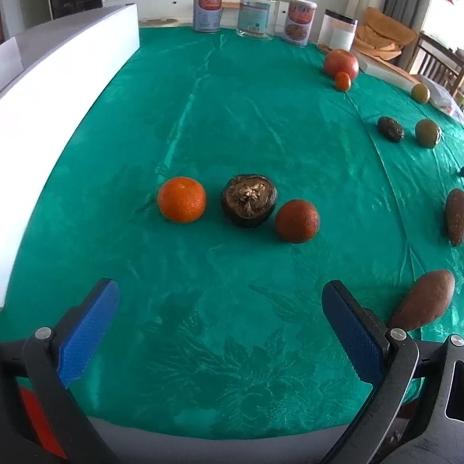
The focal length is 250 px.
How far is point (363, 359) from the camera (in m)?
0.064
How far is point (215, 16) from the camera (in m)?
0.421
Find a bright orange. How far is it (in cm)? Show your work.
Position in the image: (181, 198)
Endpoints: (157, 200), (206, 200)
Span in the image = 206 - 157 = 49 px
Physical span ≈ 3.4 cm
Distance = focal length * physical span / span in the image = 250 * 3.4 / 49 = 17.3 cm
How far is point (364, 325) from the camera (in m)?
0.070
